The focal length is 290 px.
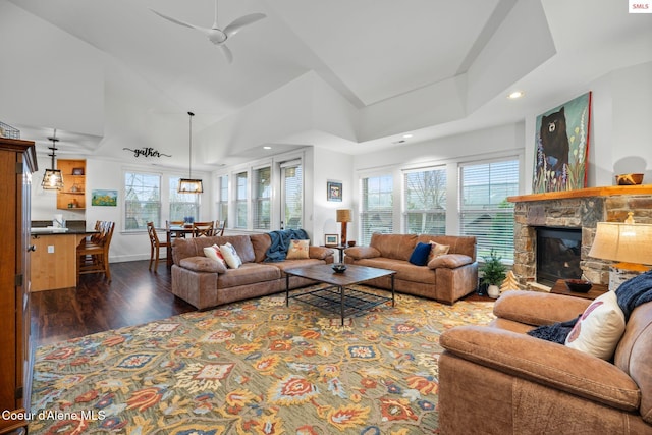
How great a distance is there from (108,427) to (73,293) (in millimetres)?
3827

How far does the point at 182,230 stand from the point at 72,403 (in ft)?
16.2

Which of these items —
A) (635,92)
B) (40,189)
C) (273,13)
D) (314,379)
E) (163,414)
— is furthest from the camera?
(40,189)

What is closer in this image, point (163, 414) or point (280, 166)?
point (163, 414)

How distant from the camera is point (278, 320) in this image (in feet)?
10.8

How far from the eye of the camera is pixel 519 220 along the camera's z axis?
4.13 m

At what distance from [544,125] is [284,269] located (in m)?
3.98

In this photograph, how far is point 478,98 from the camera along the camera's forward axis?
12.5ft

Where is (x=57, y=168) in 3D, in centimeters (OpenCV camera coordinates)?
(-629, -115, 690)

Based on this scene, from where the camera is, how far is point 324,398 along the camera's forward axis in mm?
1909

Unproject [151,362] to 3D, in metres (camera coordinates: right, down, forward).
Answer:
(-1.42, 1.17, 2.39)

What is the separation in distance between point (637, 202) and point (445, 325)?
2050 mm

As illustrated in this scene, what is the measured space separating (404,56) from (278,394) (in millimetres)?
4176

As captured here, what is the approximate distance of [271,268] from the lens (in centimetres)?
431

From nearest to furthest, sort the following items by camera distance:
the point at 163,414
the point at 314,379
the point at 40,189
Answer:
1. the point at 163,414
2. the point at 314,379
3. the point at 40,189

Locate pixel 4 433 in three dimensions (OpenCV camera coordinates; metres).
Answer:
(-1.67, 1.12, 1.53)

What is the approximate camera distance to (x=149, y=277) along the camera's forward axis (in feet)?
18.4

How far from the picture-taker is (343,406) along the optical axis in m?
1.83

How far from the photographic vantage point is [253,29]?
4.14m

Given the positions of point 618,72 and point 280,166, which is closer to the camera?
point 618,72

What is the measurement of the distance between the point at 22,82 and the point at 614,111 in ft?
26.0

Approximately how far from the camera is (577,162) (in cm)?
327

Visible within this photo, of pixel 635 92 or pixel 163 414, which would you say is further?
pixel 635 92
